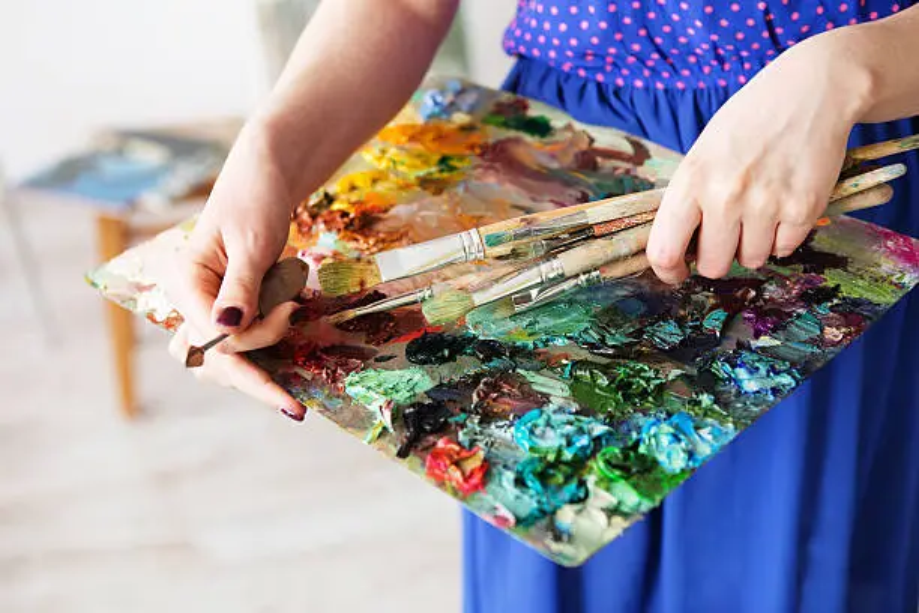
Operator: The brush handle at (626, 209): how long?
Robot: About 0.210 metres
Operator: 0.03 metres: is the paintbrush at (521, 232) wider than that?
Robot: No
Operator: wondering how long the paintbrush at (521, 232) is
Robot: About 0.290 metres
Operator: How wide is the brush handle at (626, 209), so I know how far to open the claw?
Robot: About 0.010 metres
